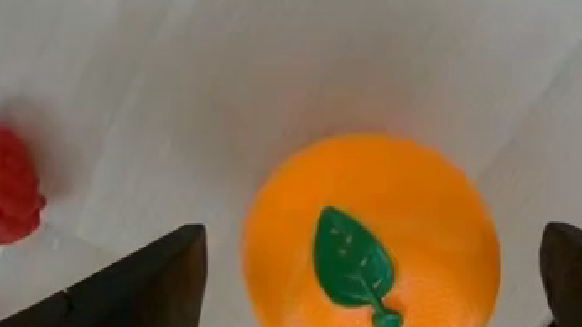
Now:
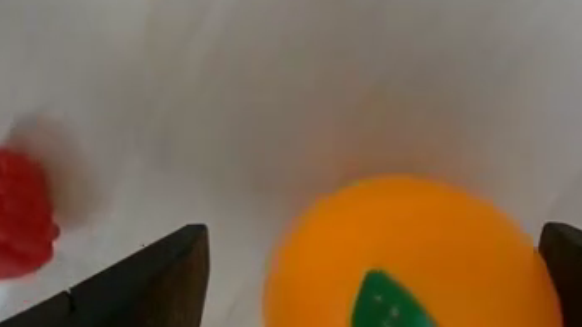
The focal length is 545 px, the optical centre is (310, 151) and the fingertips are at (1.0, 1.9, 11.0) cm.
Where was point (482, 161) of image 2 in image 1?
[424, 122]
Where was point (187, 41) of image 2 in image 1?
[155, 21]
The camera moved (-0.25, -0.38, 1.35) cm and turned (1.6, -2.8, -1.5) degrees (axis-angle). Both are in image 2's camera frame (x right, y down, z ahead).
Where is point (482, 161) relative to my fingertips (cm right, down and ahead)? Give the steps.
In image 1: (424, 122)
Lens distortion: small
Corrected for the turn = (424, 122) rotated by (-1.6, 2.8, 1.5) degrees = (453, 140)
Shift in x = 453 - 482 = -29 px
Pixels from centre = 453 - 310 = 143 px
Depth = (focal length * move right - pixels from centre * move ahead) / shift = (545 * (-0.25) - 143 * 1.35) / (-29) = (-136.25 - 193.05) / (-29) = -329.3 / (-29) = 11.4 cm
Right of the camera = (x - centre x) * depth / focal length = (482 - 310) * 11.4 / 545 = 3.6 cm
Down from the camera = (y - centre y) * depth / focal length = (161 - 151) * 11.4 / 545 = 0.2 cm
Offset = (right, down, depth) - fingertips = (3.6, 0.2, 11.4) - (1.0, 1.9, 11.0) = (2.6, -1.7, 0.4) cm
Is that point where the fingertips would close? maybe
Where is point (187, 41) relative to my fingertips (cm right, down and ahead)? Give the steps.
In image 1: (155, 21)
Lens distortion: small
Corrected for the turn = (155, 21) rotated by (-1.6, 2.8, 1.5) degrees = (187, 35)
Shift in y = 35 - 41 = -6 px, too small to triangulate
Depth by eye ~ 10.0 cm
Right of the camera = (x - centre x) * depth / focal length = (187 - 310) * 10.0 / 545 = -2.3 cm
Down from the camera = (y - centre y) * depth / focal length = (41 - 151) * 10.0 / 545 = -2.0 cm
Offset = (right, down, depth) - fingertips = (-2.3, -2.0, 10.0) - (1.0, 1.9, 11.0) = (-3.3, -3.9, -1.0) cm
Is that point where the fingertips would close? no
